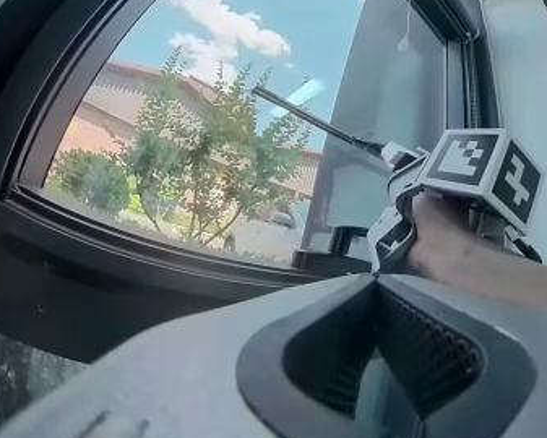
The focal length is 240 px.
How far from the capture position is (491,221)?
155mm

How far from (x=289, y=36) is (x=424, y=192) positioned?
37.6 cm

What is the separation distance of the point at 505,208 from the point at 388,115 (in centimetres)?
46.0

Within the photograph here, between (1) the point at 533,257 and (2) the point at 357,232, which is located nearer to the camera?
(1) the point at 533,257

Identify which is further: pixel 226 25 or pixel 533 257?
pixel 226 25

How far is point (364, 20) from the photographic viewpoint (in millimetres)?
422

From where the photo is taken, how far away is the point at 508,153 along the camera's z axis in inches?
4.60

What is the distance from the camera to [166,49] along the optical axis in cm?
30.4

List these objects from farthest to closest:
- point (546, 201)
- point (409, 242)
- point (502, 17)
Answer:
1. point (502, 17)
2. point (546, 201)
3. point (409, 242)

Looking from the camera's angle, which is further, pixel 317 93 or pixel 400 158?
pixel 317 93

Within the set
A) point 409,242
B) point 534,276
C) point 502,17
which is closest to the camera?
point 534,276

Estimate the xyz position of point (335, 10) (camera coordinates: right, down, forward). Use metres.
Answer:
(0.096, -0.434, 0.391)

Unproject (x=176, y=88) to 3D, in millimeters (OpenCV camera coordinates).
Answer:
(-147, -170, 326)

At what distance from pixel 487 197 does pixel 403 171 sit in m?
0.095

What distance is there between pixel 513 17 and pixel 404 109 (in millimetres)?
551

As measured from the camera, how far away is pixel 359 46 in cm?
43.1

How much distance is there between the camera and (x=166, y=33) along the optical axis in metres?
0.296

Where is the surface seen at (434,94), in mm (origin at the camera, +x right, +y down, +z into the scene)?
(449, -355, 539)

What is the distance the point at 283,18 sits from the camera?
1.174 feet

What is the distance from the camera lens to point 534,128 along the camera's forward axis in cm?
32.4

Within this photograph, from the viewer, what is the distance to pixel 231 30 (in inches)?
13.12

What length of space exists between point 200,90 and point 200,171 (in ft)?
0.383

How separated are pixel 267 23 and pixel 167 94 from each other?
0.206 m
